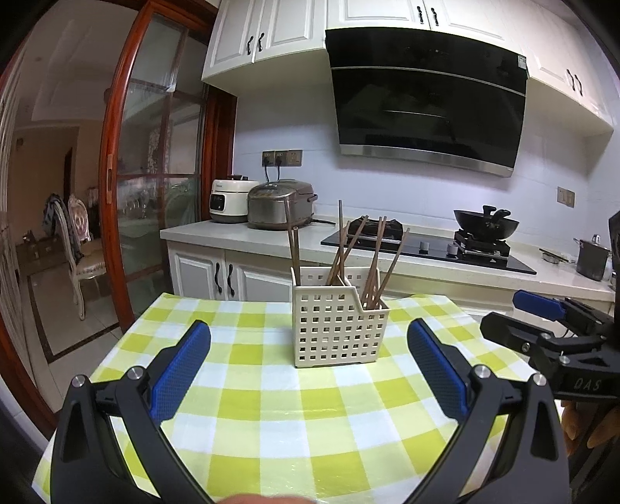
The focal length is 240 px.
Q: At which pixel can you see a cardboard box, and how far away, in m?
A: Not visible
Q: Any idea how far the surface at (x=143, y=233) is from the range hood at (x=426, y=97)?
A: 1.503 meters
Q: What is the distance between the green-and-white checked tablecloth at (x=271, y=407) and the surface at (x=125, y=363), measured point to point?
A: 0.269 meters
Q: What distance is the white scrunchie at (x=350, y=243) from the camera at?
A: Not in view
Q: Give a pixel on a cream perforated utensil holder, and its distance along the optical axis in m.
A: (x=339, y=324), 0.338 meters
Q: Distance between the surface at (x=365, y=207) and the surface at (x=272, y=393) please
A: 1.087 meters
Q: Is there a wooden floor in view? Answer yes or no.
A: No
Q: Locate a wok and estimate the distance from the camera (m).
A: (x=486, y=225), 0.688 meters
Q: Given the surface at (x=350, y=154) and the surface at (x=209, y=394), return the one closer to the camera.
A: The surface at (x=209, y=394)
